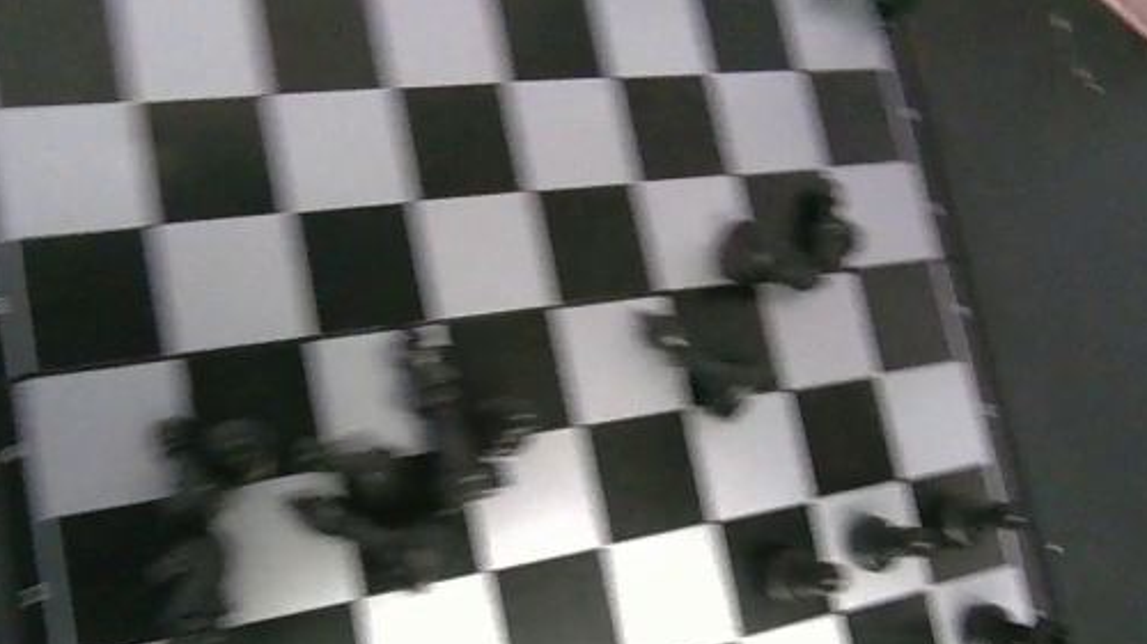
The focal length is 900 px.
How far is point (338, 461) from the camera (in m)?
0.208
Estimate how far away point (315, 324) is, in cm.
21.9
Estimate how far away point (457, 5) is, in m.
0.243
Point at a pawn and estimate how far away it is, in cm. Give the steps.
Location: (992, 635)
Opposite edges: (962, 633), (1065, 633)
Apparent size = 1065 - 962 = 103 px
Real size: about 2.7 cm
Depth = focal length * real size / apparent size = 900 * 2.7 / 103 = 23.6 cm
